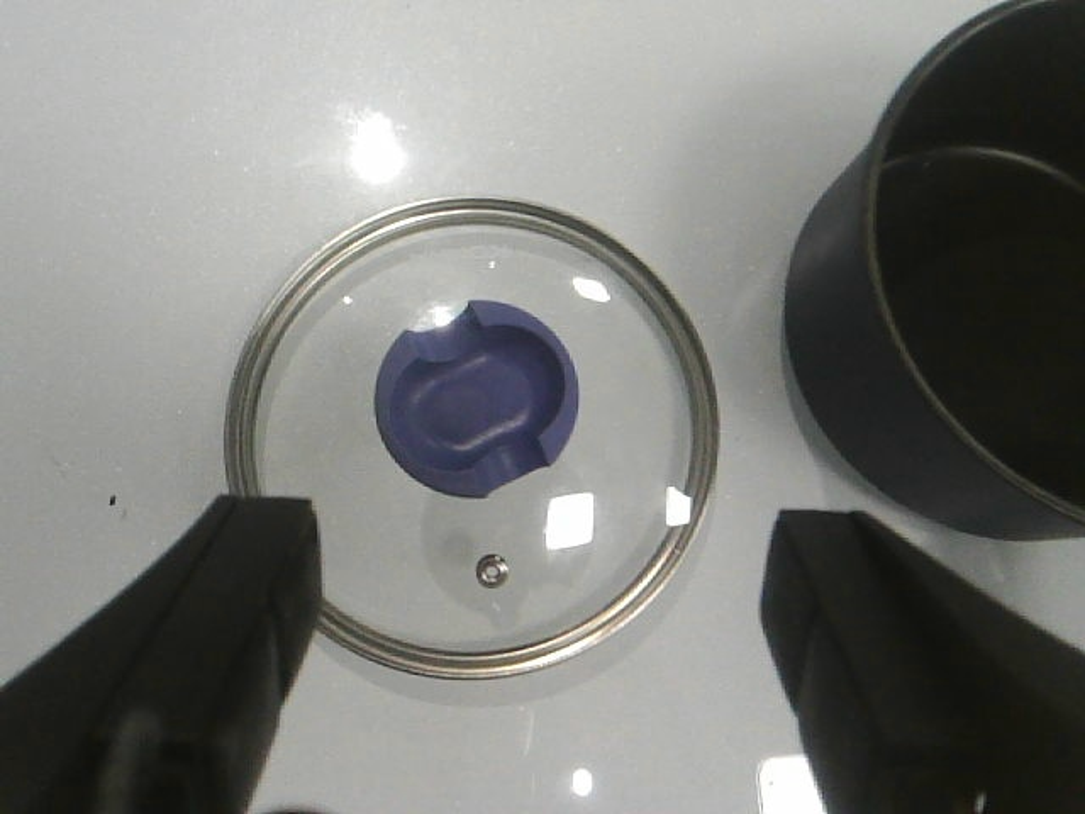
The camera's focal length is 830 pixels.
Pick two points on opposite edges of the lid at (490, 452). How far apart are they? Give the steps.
Real size ≈ 17.3 cm
Edges: (349, 232), (607, 634)
Size in the image = √((607 - 349)² + (634 - 232)²) = 478 px
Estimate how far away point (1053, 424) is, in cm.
31.3
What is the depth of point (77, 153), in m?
0.319
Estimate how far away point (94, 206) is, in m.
0.315
